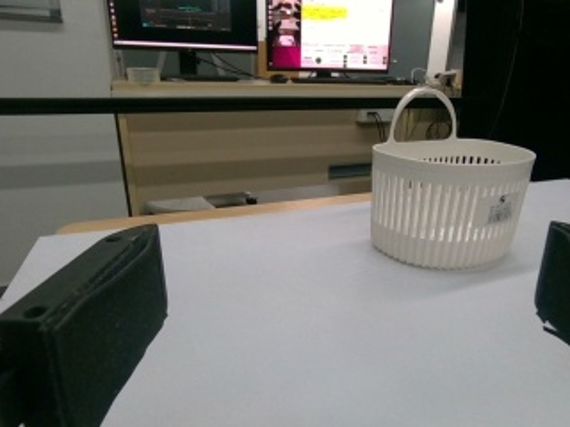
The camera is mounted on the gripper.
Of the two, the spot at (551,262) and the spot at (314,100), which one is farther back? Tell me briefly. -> The spot at (314,100).
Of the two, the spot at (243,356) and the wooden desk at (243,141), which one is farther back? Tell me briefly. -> The wooden desk at (243,141).
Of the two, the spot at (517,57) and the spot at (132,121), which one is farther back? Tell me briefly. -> The spot at (132,121).
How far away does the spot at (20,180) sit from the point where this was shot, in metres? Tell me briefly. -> 1.28 m.
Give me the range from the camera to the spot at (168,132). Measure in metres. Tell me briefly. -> Estimated at 1.40 m.
